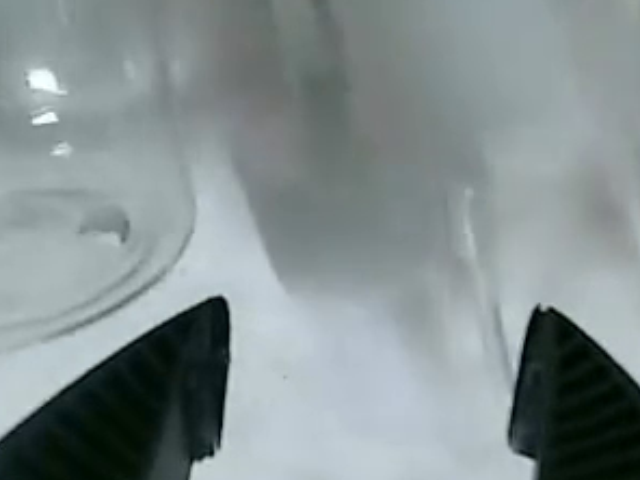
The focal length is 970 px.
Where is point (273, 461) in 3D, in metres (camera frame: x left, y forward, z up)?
(0.008, 0.171, -0.039)

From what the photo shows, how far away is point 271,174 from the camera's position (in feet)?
0.489

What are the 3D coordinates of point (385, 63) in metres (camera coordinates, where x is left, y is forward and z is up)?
(-0.009, 0.140, 0.025)

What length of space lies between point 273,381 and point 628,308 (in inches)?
2.31

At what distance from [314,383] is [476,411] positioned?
2.8 cm

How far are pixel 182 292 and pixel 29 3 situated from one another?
0.051 metres

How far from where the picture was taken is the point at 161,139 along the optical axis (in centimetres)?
14.8

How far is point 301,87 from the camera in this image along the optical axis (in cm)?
14.3

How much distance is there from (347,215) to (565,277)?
1.39 inches

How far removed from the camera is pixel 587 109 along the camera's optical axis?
0.461 ft

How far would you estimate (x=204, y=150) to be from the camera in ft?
0.486

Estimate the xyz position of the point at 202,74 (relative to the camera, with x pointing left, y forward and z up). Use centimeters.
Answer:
(1.7, 14.3, 2.4)

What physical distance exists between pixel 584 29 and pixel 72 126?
0.076 m

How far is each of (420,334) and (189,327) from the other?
46 mm

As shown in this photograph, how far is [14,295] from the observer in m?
0.162

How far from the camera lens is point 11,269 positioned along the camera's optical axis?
16.0cm

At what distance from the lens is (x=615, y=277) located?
152 millimetres

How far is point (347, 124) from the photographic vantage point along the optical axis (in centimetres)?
14.4
